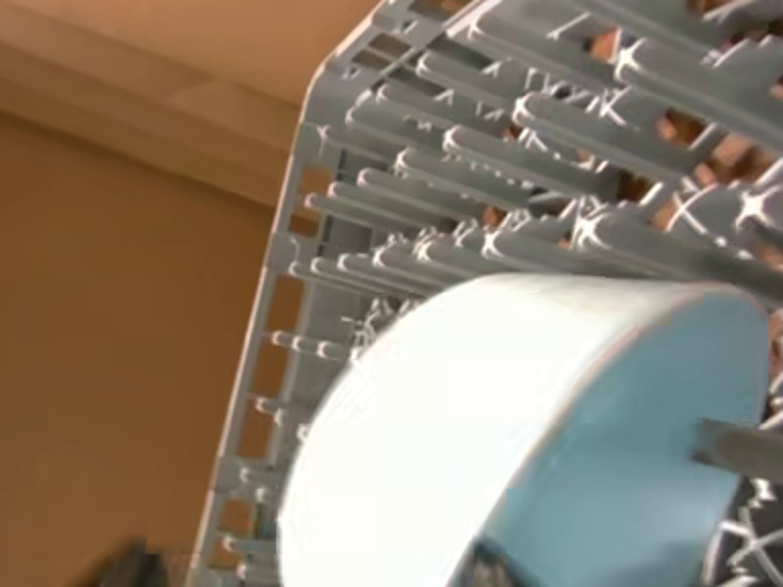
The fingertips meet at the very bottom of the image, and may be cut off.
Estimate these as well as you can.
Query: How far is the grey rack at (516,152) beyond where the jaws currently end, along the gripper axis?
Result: Estimated 236 millimetres.
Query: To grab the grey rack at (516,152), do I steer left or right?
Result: I'd say right.
